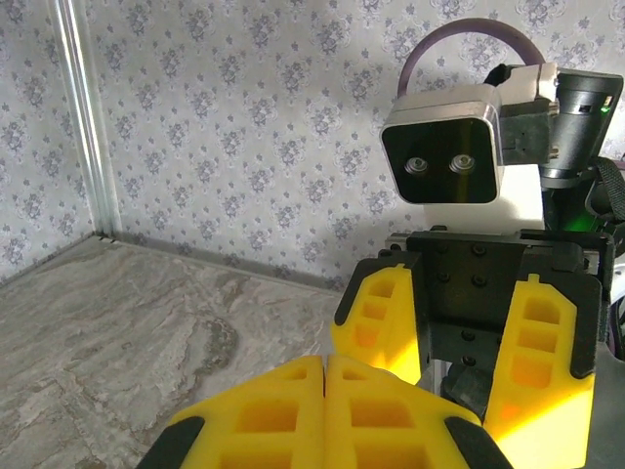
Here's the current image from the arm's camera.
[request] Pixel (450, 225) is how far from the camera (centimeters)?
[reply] ~17.9 centimeters
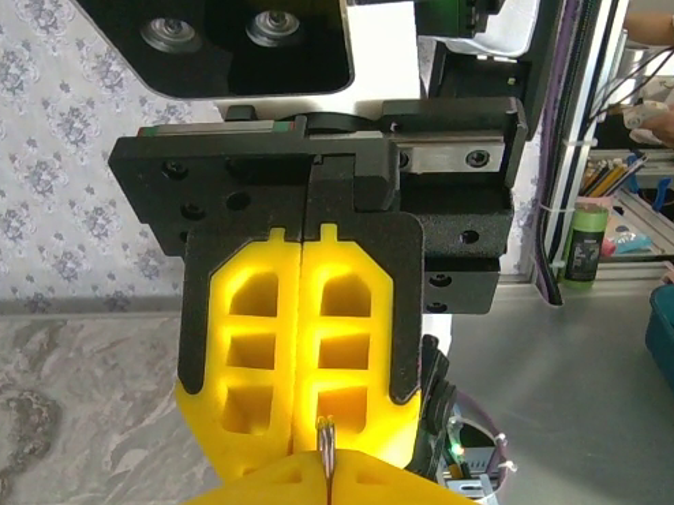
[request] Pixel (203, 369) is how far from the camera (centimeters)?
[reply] ~10.9 centimeters
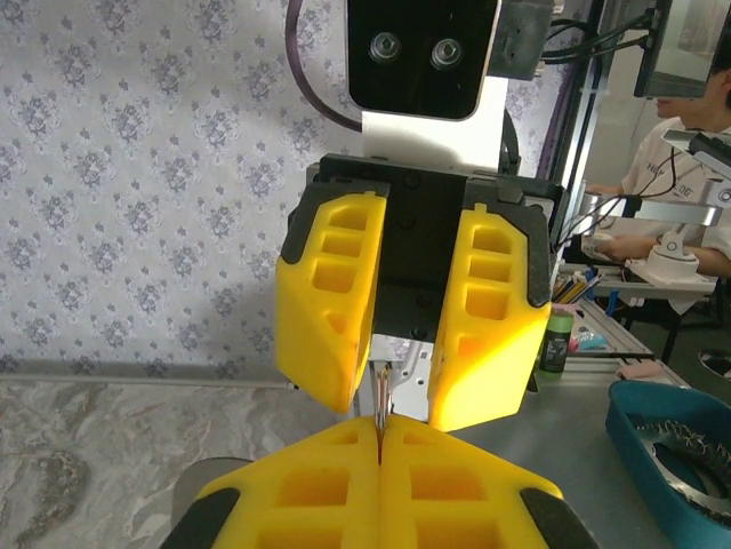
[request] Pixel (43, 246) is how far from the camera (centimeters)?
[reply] ~64.6 centimeters
